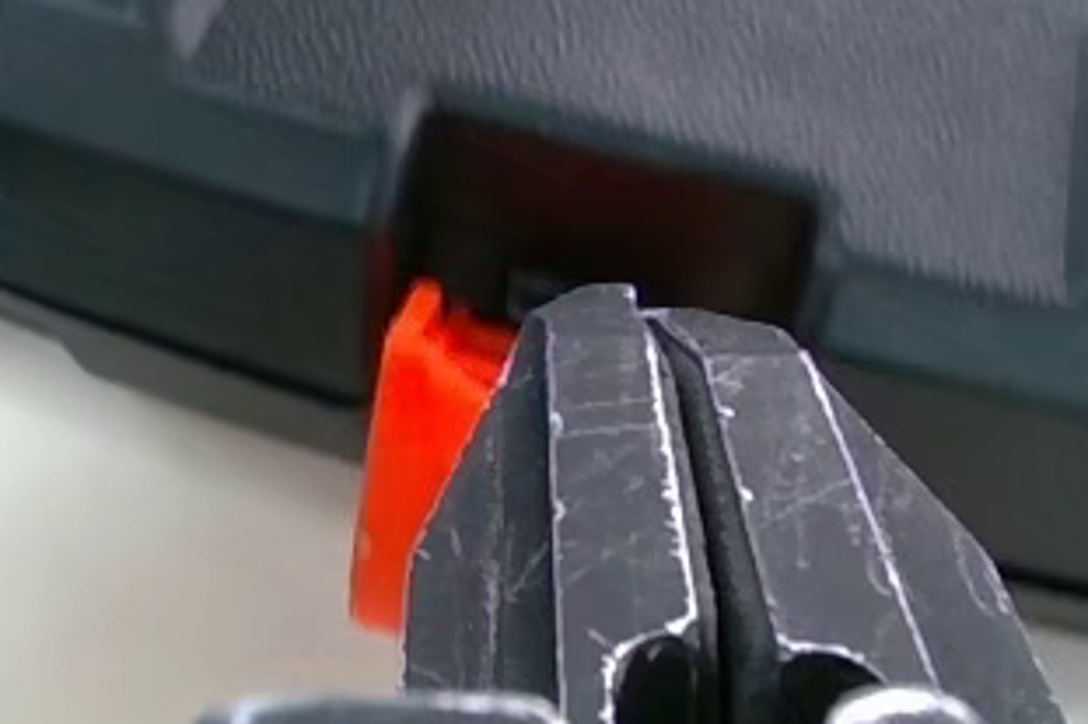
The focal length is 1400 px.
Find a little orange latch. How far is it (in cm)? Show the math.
Pixel: (442, 362)
Endpoints: (351, 593), (460, 313)
Apparent size = √((460 - 351)² + (593 - 313)²) = 300 px
Real size ≈ 2.9 cm
Depth = focal length × real size / apparent size = 1400 × 2.9 / 300 = 13.5 cm
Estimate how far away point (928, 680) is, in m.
0.06
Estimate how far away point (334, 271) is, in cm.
13.4
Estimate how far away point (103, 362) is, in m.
0.17
